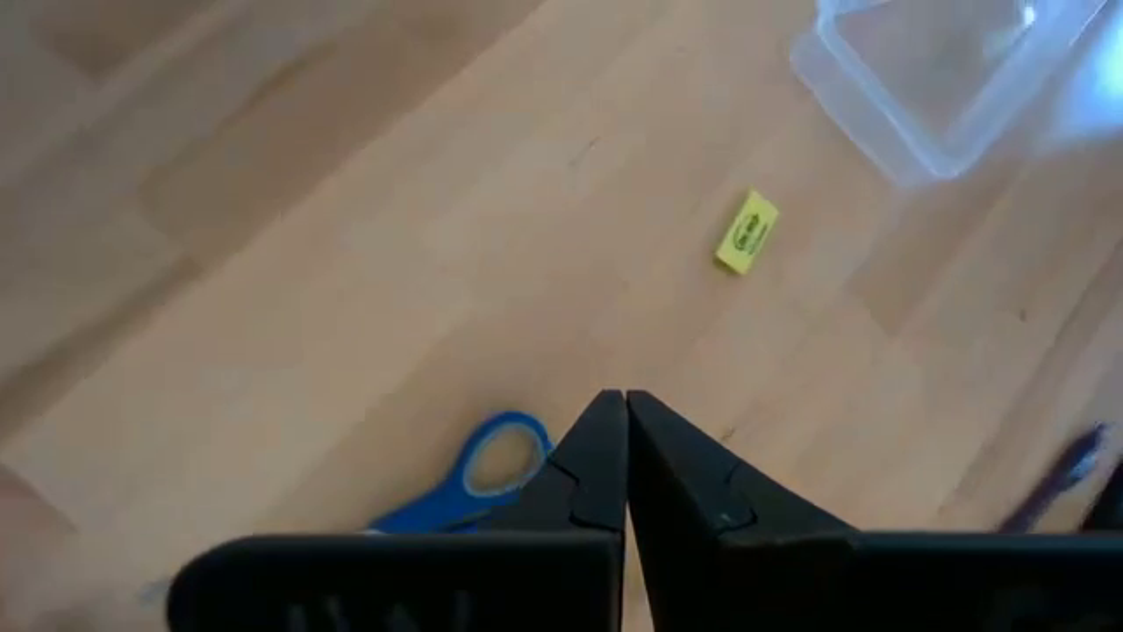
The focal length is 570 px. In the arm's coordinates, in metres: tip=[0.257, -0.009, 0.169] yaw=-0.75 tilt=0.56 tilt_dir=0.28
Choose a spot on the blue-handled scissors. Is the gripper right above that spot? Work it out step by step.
Blue-handled scissors: at (446, 511)
Spot straight below the gripper: (479, 403)
Error right in the image ≈ -0.015 m
Error up in the image ≈ -0.048 m
Image right, in the arm's axes = (cos(yaw), sin(yaw)) = (cos(-0.75), sin(-0.75)) = (0.732, -0.682)
Image up, in the arm's axes = (-sin(yaw), cos(yaw)) = (0.682, 0.732)
Move = error right × image right + error up × image up = -0.015 × (0.732, -0.682) + (-0.048) × (0.682, 0.732) = (-0.044, -0.025) m
Target = tip + move = (0.257, -0.009) + (-0.044, -0.025) = (0.213, -0.034) m
Distance to move = √((-0.044)² + (-0.025)²) = 0.051 m
Lined up (within 0.02 m)? 0.051 ≥ 0.02, so no
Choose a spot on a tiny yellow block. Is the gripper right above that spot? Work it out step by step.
Tiny yellow block: at (750, 230)
Spot straight below the gripper: (479, 403)
Error right in the image ≈ 0.149 m
Error up in the image ≈ 0.095 m
Image right, in the arm's axes = (cos(yaw), sin(yaw)) = (cos(-0.75), sin(-0.75)) = (0.732, -0.682)
Image up, in the arm's axes = (-sin(yaw), cos(yaw)) = (0.682, 0.732)
Move = error right × image right + error up × image up = 0.149 × (0.732, -0.682) + 0.095 × (0.682, 0.732) = (0.174, -0.032) m
Target = tip + move = (0.257, -0.009) + (0.174, -0.032) = (0.431, -0.041) m
Distance to move = √(0.174² + (-0.032)²) = 0.177 m
Lined up (within 0.02 m)? 0.177 ≥ 0.02, so no
